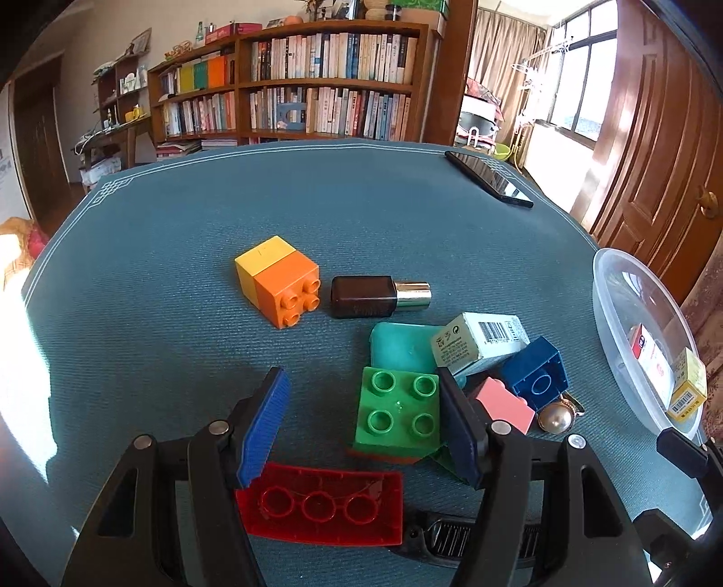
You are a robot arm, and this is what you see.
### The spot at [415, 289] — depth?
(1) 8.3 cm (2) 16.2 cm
(2)

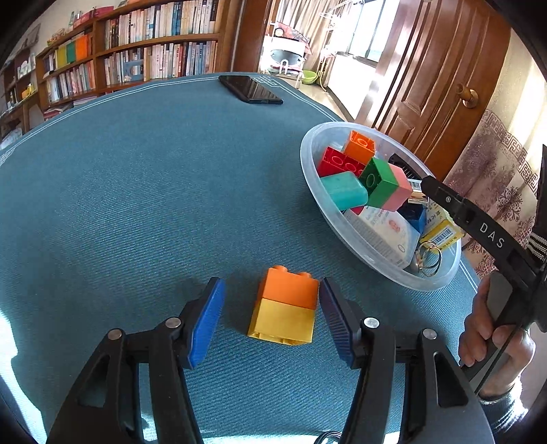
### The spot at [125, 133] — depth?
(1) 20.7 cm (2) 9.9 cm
(1)

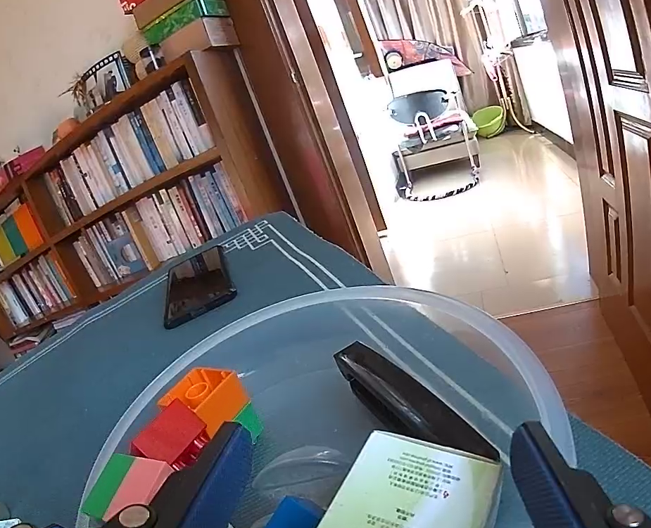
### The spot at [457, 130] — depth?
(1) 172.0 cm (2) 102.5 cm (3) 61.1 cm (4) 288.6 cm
(4)

